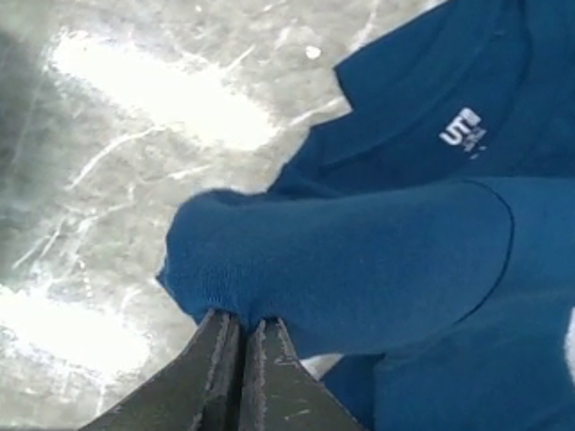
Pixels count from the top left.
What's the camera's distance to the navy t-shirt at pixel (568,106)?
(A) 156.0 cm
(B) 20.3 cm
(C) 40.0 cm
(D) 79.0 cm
C
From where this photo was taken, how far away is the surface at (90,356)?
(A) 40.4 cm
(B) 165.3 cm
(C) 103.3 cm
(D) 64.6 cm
A
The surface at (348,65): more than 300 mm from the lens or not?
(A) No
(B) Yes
B
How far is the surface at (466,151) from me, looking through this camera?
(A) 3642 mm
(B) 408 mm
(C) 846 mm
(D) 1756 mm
B
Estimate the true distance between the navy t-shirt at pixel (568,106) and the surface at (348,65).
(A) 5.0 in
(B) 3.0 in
A
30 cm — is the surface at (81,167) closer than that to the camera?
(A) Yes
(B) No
B
